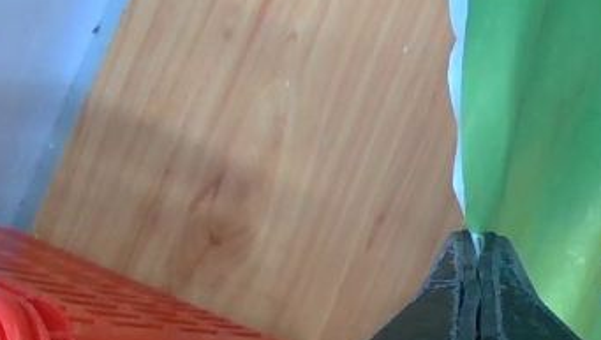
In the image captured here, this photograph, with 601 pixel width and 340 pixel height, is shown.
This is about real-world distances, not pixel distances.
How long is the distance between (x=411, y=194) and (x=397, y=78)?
0.076m

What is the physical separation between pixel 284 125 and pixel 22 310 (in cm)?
27.2

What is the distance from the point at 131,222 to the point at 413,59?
23.3cm

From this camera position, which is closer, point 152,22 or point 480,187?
point 480,187

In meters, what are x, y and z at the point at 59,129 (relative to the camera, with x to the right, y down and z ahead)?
(-0.177, -0.031, 0.638)

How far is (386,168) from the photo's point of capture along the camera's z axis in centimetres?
48.1

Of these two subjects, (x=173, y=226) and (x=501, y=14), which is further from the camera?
(x=173, y=226)

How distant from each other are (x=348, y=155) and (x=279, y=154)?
51 mm

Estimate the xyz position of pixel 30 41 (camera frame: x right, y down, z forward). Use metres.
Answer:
(-0.189, -0.093, 0.611)

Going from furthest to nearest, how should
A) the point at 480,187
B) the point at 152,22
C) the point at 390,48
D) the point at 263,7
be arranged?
the point at 152,22 > the point at 263,7 > the point at 390,48 > the point at 480,187

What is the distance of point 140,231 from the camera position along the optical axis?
1.868ft

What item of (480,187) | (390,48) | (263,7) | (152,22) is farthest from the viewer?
(152,22)

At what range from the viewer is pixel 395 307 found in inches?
18.17

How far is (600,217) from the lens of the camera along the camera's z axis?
0.188 m

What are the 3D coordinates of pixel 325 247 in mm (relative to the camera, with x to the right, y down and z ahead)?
(17, 49, 493)

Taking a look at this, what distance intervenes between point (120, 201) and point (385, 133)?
20.6cm

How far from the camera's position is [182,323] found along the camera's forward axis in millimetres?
433

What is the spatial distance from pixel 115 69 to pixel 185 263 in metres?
0.161

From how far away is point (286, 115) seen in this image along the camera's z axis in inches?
20.67

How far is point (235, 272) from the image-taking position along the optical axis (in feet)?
1.719

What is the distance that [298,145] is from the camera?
516 millimetres

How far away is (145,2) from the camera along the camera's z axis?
0.605 meters
